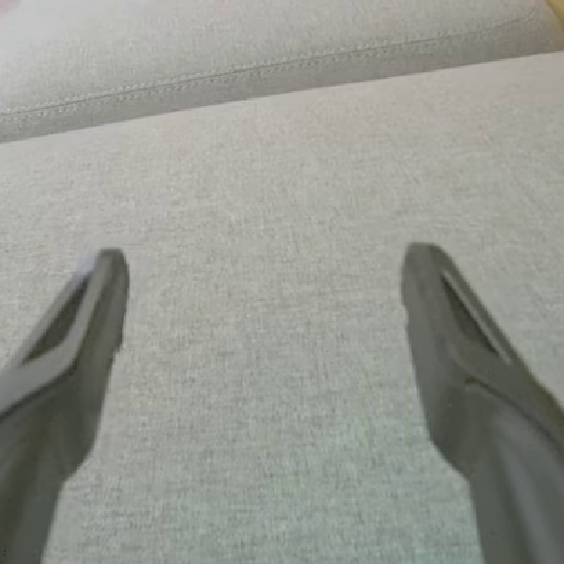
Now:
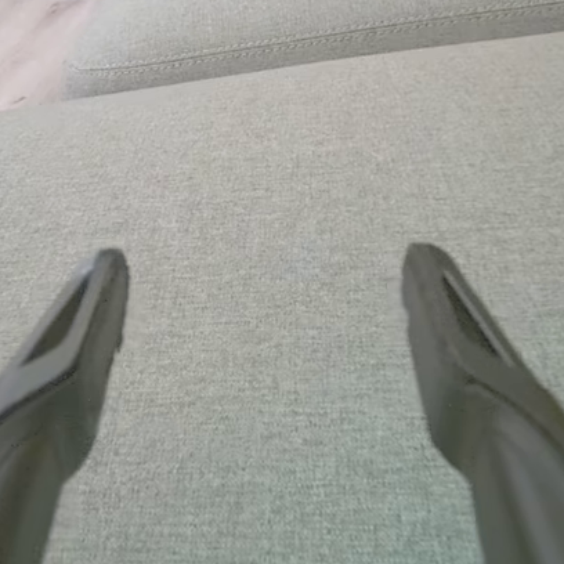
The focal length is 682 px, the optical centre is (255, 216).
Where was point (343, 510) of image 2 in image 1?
out of view
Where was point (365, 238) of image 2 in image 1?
[208, 308]
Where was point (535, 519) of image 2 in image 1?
on the gripper
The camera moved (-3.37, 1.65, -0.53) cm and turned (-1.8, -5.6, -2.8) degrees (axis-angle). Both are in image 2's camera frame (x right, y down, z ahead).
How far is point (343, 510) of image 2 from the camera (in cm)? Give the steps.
Same point in image 1: out of view, so can't triangulate
Estimated depth ≈ 16.7 cm
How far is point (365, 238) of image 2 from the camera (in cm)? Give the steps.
Same point in image 1: (208, 308)
Lens distortion: small
Without the rotation = (208, 308) rotated by (1.8, 5.6, 2.8) degrees = (271, 285)
Disparity in x = 271 - 365 = -94 px
Pixels from centre = 271 - 255 = 16 px
Depth = (focal length × move right - pixels from centre × move ahead) / disparity = (682 × (-3.37) - 16 × (-0.53)) / (-94) = (-2298.34 - (-8.48)) / (-94) = -2289.86 / (-94) = 24.4 cm
